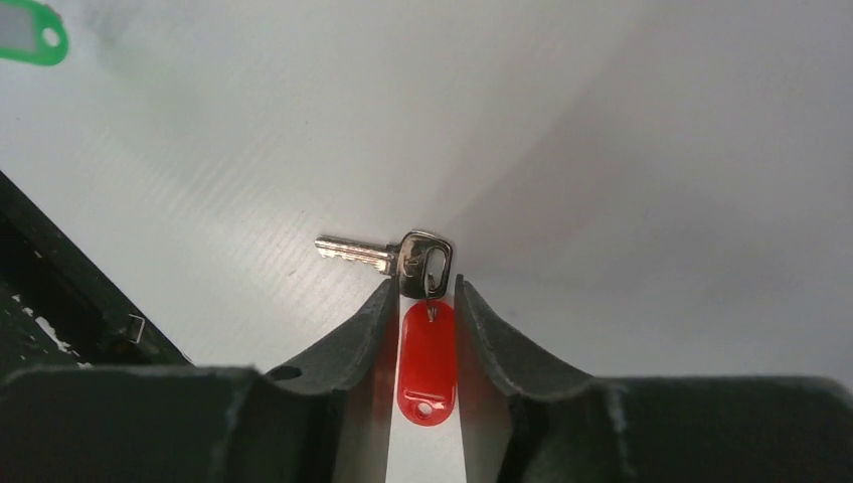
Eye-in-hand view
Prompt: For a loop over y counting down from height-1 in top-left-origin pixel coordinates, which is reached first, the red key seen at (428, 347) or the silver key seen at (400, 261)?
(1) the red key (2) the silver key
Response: 1

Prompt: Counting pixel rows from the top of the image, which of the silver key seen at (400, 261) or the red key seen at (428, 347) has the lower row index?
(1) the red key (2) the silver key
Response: 2

